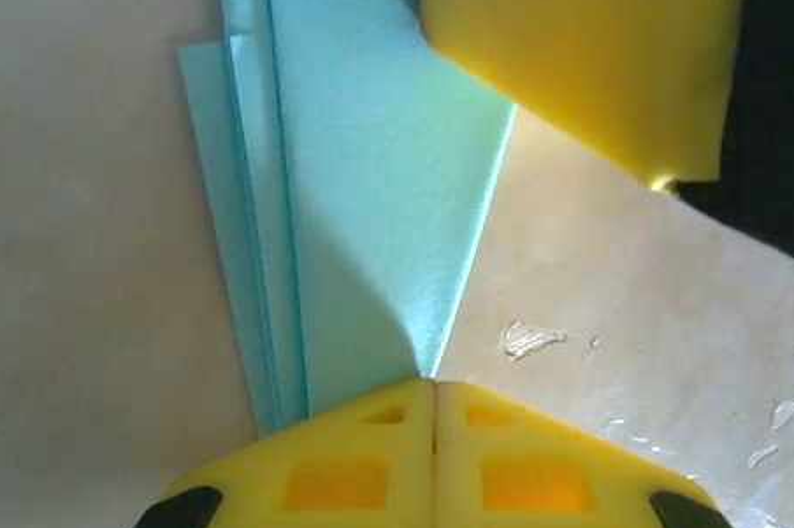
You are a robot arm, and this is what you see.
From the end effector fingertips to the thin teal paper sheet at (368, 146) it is 4.0 centimetres.
